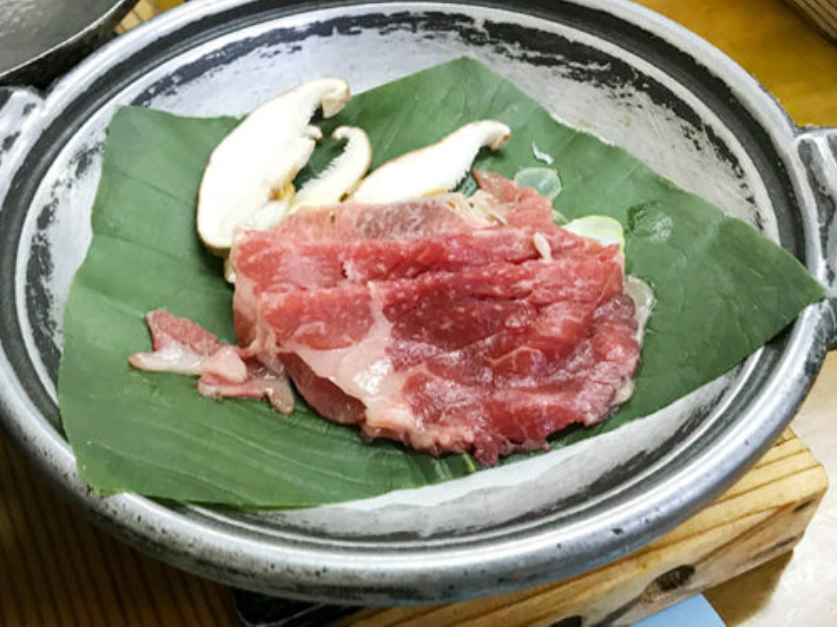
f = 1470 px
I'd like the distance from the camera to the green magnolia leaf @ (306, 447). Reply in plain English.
About 0.344 meters from the camera.
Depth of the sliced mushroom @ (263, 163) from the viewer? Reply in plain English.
Maybe 0.395 meters.
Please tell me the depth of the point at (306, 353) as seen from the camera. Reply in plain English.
About 0.354 meters from the camera.
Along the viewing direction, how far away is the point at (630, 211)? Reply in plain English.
It's 0.385 meters away.
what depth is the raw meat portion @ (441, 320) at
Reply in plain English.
It's 0.361 meters away.
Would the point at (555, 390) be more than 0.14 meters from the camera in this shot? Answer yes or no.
Yes.
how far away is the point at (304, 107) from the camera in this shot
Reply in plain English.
The point at (304, 107) sits about 0.404 meters away.
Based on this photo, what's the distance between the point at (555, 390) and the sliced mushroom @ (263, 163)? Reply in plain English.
Roughly 0.103 meters.
